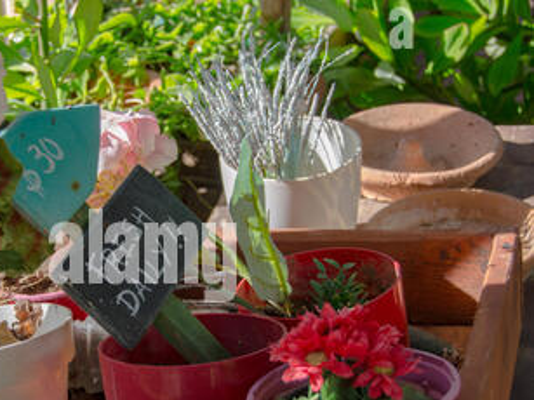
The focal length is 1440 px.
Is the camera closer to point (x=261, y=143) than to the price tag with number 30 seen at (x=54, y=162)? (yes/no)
No.
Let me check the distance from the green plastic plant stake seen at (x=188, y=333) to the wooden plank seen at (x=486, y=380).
0.24m.
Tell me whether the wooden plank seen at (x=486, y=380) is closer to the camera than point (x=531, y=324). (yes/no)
Yes.
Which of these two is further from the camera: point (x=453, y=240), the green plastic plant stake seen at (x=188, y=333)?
Point (x=453, y=240).
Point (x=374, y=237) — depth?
1.41m.
